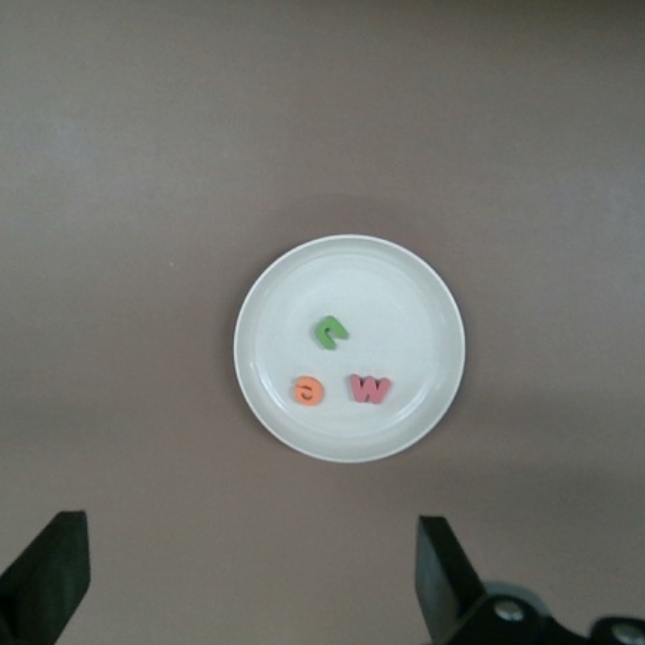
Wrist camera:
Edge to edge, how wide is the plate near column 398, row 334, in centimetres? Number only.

19.8

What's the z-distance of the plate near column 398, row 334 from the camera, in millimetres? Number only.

497

